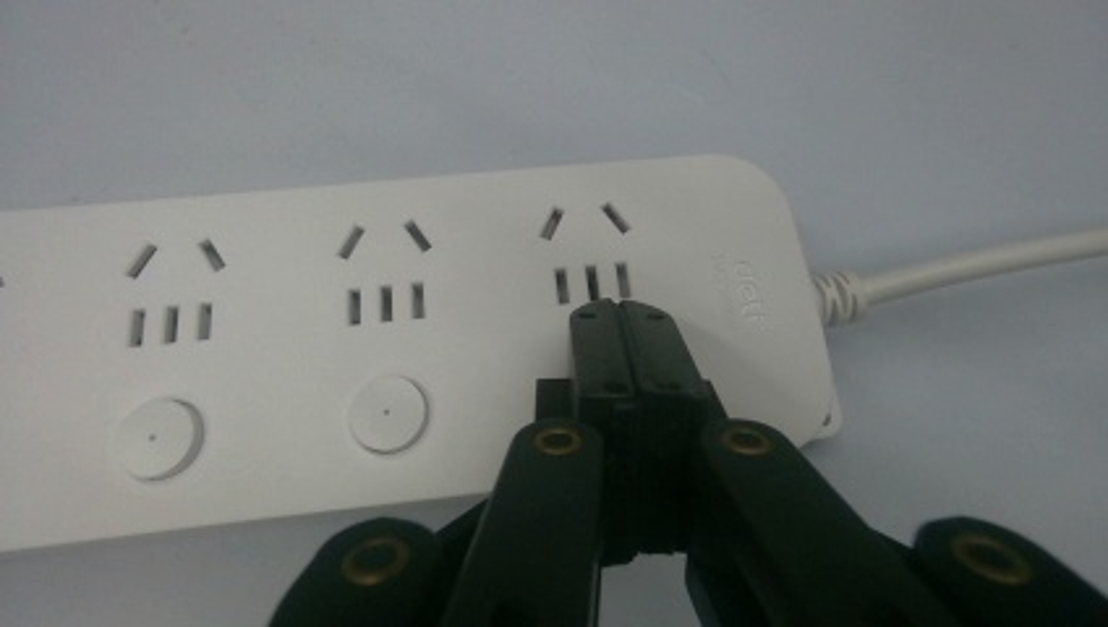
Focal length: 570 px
Give your best guess for how wide the round button at 385,411 is.
15 mm
I need the actual distance from the white power strip at 283,348 to the round button at 385,411, not the on-screen one.
24 mm
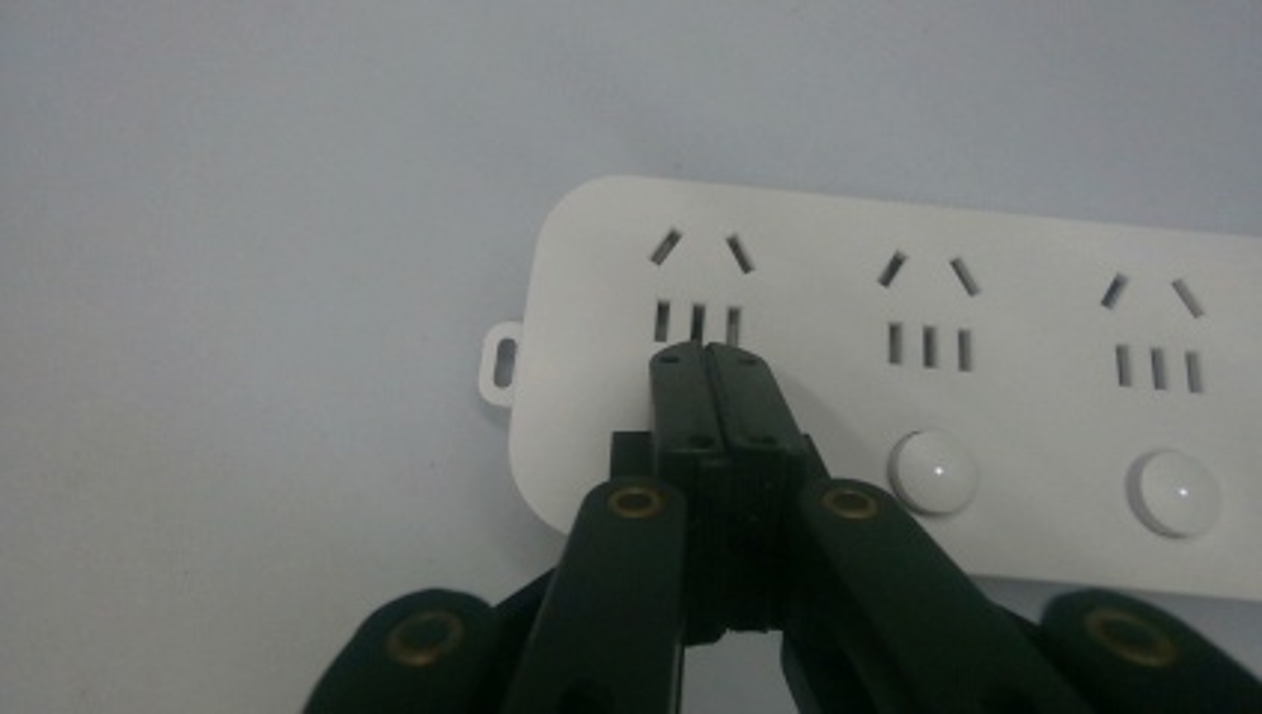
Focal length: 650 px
I need the actual distance from the round button at 936,471 to the white power strip at 1013,355, not the on-screen one.
27 mm
